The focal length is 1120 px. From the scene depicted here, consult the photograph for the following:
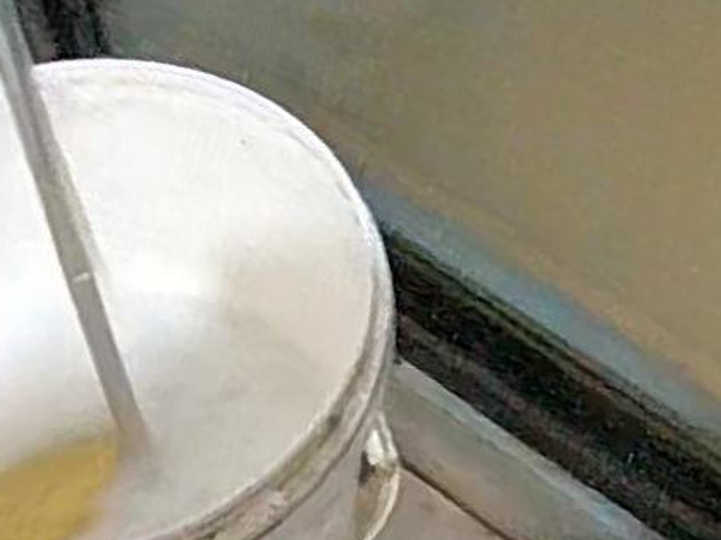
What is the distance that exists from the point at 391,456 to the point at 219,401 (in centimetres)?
12.0

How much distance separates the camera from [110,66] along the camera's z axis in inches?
26.16

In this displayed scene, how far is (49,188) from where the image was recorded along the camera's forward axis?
0.649 meters

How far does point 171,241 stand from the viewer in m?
0.701

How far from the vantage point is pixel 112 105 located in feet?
2.197

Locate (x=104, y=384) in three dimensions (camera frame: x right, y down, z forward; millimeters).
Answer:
(-155, 70, 677)

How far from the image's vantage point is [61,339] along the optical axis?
0.787m

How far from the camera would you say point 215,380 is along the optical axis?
712mm

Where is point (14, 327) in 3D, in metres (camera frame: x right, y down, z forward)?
(-0.232, 0.039, 0.753)

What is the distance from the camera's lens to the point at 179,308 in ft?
2.315

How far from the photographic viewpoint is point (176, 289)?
27.68 inches

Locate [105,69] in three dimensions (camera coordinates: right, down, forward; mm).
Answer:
(-149, -117, 664)

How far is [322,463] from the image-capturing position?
1.654ft
